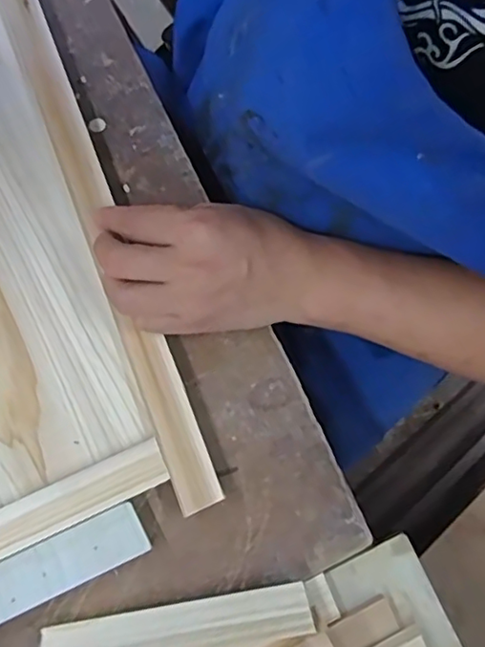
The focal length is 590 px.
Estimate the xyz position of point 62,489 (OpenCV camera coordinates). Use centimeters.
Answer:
(-10.9, 10.1, 35.4)

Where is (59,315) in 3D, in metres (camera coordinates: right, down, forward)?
(-0.122, -0.005, 0.385)

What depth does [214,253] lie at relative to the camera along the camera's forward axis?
0.344 m

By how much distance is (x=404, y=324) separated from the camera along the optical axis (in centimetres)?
38.5

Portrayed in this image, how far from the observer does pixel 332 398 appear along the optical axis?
0.523 m

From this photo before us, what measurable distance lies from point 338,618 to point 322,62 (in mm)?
320

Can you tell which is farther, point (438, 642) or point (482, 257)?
point (438, 642)

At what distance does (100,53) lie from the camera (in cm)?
44.4

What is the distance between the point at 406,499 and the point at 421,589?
0.577 m

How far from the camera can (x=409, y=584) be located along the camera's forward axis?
0.396 metres

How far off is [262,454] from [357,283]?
0.128 meters

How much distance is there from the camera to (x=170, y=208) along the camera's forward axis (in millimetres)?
349

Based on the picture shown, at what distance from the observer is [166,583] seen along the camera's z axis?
36.7cm

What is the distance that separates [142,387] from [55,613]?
14.3cm

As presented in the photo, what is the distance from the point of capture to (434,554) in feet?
2.252

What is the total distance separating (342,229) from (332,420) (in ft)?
0.614

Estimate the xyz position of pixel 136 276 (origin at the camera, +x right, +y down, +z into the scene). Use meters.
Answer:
(-0.063, -0.028, 0.343)

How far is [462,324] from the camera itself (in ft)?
1.260

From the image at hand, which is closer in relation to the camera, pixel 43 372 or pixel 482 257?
pixel 482 257

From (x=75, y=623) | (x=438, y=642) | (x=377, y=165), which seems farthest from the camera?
(x=438, y=642)

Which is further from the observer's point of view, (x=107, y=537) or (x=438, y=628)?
(x=438, y=628)

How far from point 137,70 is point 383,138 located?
0.853 feet

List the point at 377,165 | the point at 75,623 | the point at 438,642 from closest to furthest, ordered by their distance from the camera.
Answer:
the point at 377,165 < the point at 75,623 < the point at 438,642
